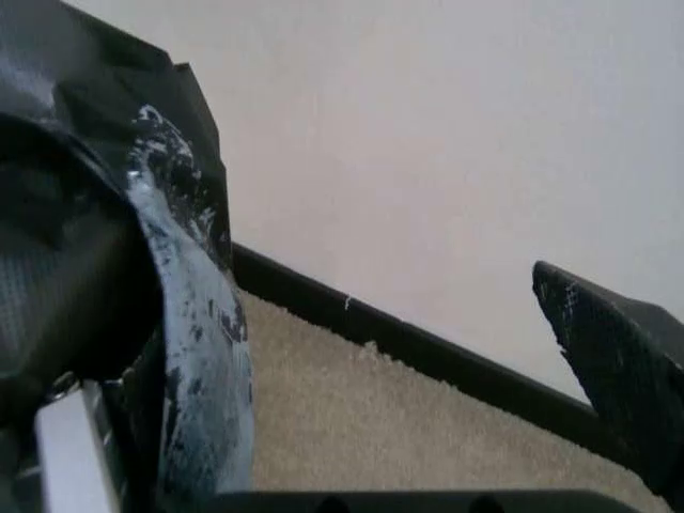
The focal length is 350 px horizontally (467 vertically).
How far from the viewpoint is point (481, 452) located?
0.432 metres

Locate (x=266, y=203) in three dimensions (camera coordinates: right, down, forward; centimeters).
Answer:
(-9.5, -5.5, 46.3)

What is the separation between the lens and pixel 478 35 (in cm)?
33.1

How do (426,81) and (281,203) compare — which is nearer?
(426,81)

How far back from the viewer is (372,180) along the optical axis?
0.414 metres

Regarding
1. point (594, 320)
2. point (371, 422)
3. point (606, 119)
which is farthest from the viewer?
point (371, 422)

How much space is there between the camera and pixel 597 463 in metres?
0.458

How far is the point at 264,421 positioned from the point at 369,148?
26.4 cm

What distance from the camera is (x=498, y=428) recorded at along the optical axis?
0.461 m

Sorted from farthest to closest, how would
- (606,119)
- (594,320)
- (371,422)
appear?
(371,422) → (606,119) → (594,320)

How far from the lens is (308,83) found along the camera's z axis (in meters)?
0.391

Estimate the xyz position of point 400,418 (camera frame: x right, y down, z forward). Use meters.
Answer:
(0.079, 0.152, 0.438)

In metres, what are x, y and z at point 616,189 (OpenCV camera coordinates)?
(0.287, -0.053, 0.352)

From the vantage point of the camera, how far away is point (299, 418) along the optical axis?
16.05 inches

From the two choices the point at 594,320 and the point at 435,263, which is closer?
the point at 594,320

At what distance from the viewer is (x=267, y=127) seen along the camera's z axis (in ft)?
1.387

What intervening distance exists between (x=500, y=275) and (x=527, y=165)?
10.4 cm

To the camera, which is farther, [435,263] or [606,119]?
[435,263]

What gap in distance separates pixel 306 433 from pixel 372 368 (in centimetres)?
12.2

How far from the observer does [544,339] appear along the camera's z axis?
438 mm

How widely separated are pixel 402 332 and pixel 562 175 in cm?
23.6

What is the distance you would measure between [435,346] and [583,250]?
19.3 cm

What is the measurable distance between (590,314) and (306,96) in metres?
0.357
